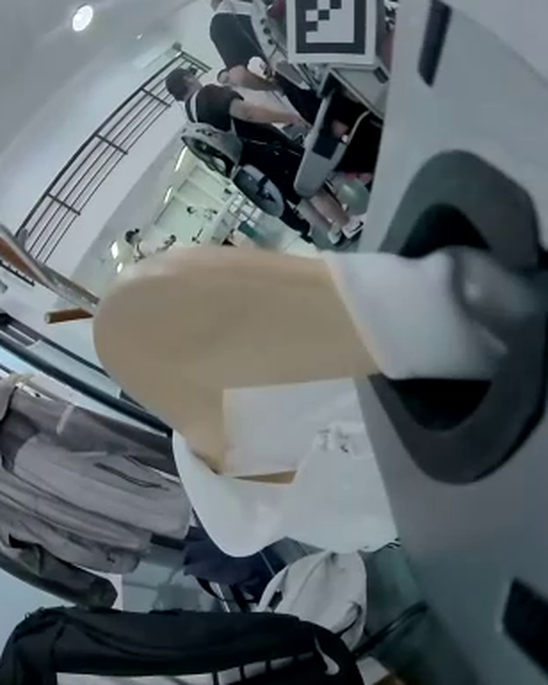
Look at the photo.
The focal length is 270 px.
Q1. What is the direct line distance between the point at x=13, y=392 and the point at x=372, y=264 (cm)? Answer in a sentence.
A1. It's about 91.5 centimetres.

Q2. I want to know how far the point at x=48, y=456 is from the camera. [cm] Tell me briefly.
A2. Estimated at 57.2 centimetres.

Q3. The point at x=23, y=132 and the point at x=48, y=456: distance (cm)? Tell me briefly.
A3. Around 602.6 centimetres.

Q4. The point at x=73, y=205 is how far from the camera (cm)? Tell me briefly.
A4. Roughly 361.7 centimetres from the viewpoint.

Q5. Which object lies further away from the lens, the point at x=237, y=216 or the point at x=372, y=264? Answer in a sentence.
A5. I think the point at x=237, y=216.

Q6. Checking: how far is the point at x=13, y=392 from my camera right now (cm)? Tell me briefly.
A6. 54.6 centimetres or so.

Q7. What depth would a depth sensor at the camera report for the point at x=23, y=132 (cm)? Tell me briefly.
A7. Approximately 272.8 centimetres.

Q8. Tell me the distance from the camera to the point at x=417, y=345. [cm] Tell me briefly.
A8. About 7.5 centimetres from the camera.

